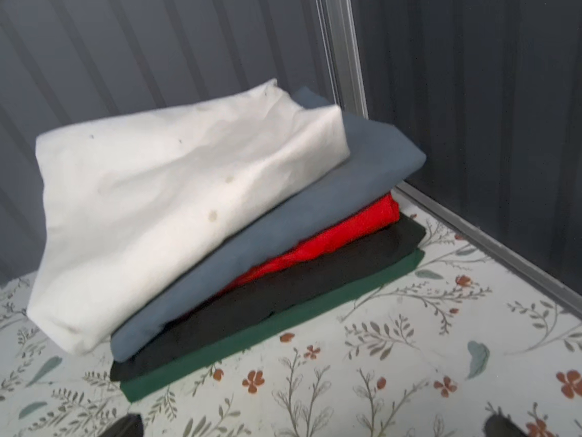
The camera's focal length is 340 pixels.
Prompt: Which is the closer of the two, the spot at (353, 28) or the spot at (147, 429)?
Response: the spot at (147, 429)

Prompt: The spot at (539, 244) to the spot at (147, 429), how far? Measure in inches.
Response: approx. 13.6 inches

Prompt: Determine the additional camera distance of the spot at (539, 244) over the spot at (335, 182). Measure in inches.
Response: approx. 1.7 inches

